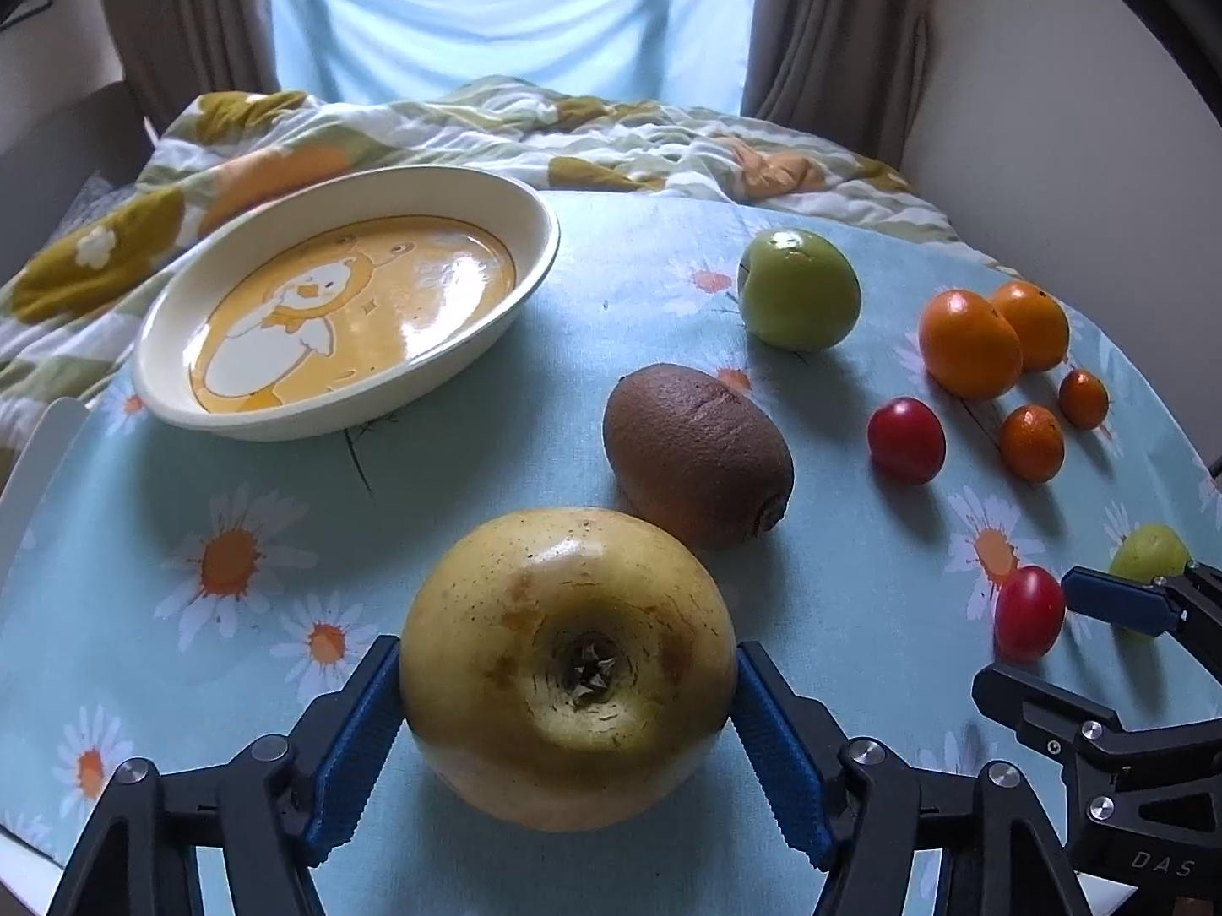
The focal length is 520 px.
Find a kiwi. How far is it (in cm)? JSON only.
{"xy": [696, 454], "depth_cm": 13.5}
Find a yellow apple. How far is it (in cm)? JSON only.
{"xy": [566, 670], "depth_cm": 8.2}
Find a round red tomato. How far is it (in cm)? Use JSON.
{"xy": [903, 436], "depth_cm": 15.7}
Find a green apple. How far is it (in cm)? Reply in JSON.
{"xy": [799, 285], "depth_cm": 17.1}
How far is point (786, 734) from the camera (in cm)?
7.8
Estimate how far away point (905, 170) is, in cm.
94.5
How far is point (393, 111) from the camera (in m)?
0.654
